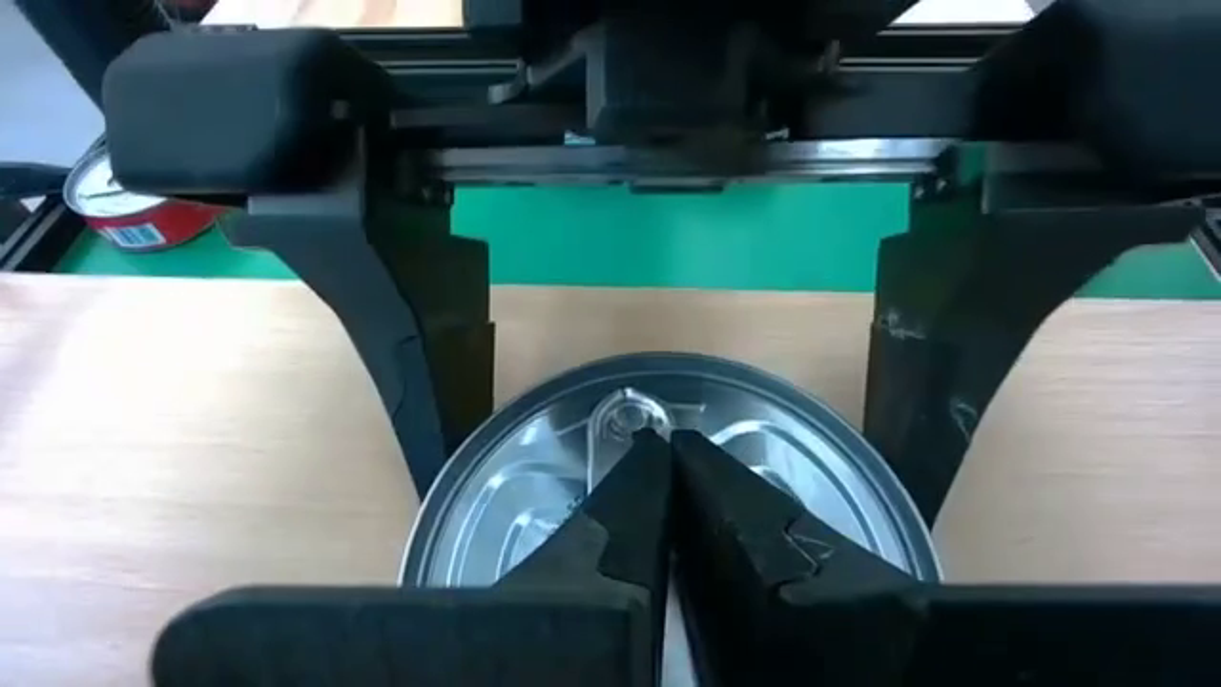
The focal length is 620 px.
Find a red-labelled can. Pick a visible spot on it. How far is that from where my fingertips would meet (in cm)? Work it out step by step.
Where the fingertips would meet: pixel (673, 457), depth ≈ 11.0 cm
Red-labelled can: pixel (145, 222), depth ≈ 35.3 cm
Forward = object depth - fingertip depth = 35.3 - 11.0 = 24.3 cm
Right of the fingertips ≈ -28.1 cm
Down from the fingertips ≈ -9.2 cm
Total distance = sqrt(forward^2 + right^2 + down^2) = sqrt(24.3^2 + (-28.1)^2 + (-9.2)^2) = 38.3 cm
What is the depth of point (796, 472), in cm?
12.3
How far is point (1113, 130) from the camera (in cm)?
8.5
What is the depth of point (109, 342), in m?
0.328
